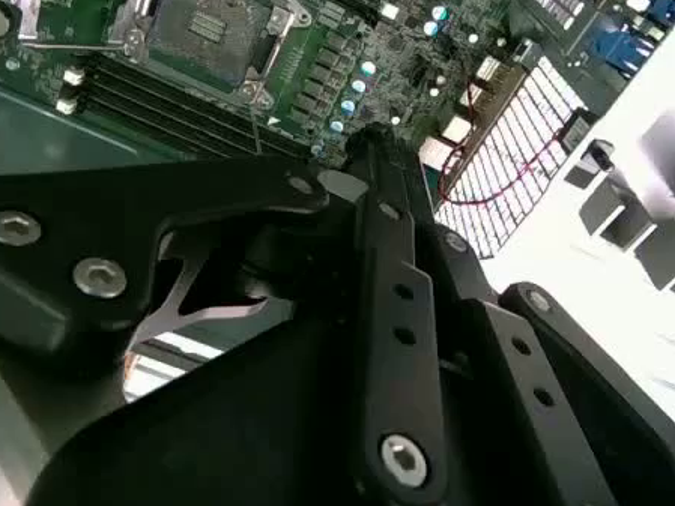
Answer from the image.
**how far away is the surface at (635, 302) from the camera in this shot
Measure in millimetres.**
It's about 462 millimetres away.

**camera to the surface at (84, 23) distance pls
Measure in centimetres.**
Roughly 33 centimetres from the viewpoint.

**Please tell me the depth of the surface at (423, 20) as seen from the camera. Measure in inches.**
Around 13 inches.

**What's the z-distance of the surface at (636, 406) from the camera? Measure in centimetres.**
Approximately 10 centimetres.

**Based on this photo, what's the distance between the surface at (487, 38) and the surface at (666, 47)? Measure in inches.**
It's about 6 inches.

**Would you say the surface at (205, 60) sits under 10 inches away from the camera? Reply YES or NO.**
NO

